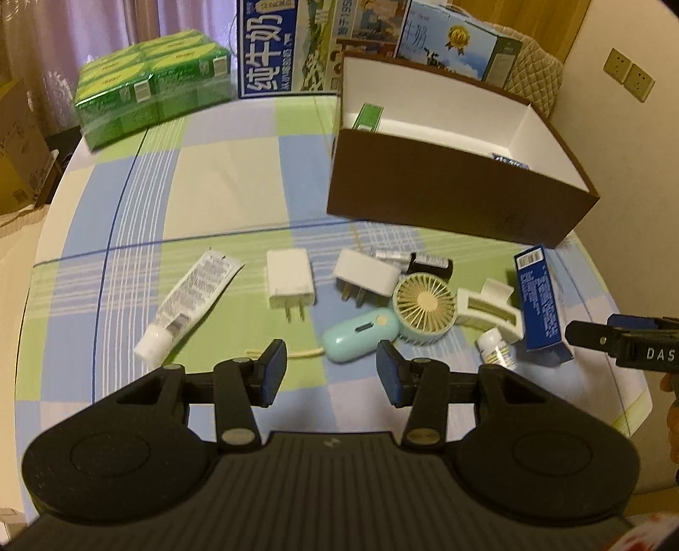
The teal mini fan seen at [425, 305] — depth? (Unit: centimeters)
27.3
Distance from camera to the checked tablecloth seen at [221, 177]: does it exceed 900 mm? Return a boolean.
False
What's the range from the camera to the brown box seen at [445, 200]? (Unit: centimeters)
32.7
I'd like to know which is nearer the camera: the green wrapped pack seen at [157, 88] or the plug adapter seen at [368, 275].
plug adapter
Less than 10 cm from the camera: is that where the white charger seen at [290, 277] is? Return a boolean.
False
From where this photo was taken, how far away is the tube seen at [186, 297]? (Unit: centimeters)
27.2
